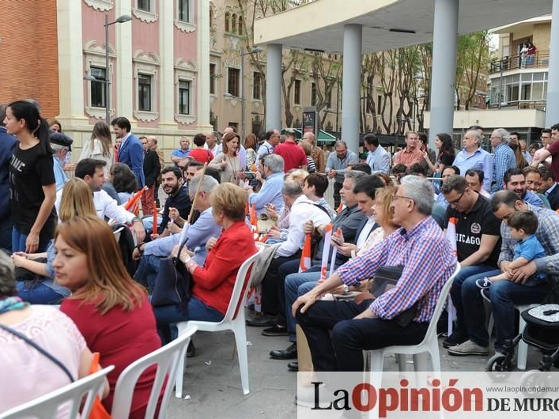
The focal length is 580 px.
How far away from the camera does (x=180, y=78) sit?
1224 inches

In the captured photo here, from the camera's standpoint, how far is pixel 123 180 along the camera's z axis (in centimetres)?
631

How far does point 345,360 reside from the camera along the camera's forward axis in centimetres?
342

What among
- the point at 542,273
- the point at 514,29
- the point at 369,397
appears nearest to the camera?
the point at 369,397

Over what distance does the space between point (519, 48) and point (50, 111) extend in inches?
1576

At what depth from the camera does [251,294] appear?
5626 mm

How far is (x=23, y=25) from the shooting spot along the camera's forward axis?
2515 centimetres

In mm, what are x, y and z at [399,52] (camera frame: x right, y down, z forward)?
(8022, -10479, 38546)

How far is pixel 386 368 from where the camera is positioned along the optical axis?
176 inches

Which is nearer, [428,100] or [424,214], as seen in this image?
[424,214]

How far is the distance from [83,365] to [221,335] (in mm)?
3267

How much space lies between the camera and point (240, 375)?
13.8 feet

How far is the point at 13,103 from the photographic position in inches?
175

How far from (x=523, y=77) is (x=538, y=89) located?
174 cm

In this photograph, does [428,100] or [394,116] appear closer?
[428,100]

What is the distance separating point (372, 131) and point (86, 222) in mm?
42029

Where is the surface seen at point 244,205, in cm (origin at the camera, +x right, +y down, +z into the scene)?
(-24, -3, 398)

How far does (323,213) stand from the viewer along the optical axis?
17.0 feet

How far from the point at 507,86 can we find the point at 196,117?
29600 millimetres

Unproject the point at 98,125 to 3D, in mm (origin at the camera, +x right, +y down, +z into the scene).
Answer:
(-2278, -1059, 7213)

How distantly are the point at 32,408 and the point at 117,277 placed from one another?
83cm

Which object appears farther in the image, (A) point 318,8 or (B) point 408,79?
(B) point 408,79

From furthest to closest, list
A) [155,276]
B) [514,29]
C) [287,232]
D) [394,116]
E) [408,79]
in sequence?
1. [394,116]
2. [514,29]
3. [408,79]
4. [287,232]
5. [155,276]
